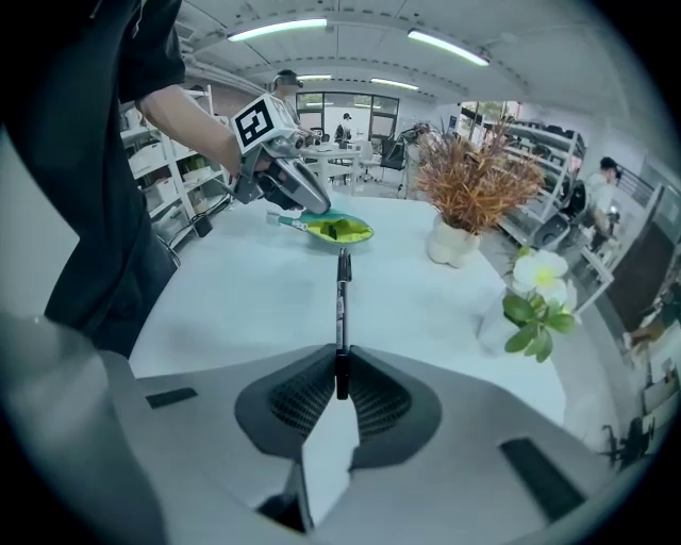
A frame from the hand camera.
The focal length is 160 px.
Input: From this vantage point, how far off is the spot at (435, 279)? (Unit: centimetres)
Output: About 27.1 cm
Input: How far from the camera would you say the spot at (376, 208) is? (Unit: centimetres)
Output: About 47.5 cm
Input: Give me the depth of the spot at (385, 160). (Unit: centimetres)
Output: About 281.3 cm
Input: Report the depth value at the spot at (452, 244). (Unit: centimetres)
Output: About 26.2 cm
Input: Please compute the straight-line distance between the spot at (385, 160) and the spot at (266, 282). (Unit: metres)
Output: About 3.531 m
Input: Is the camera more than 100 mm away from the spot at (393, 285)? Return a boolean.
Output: True
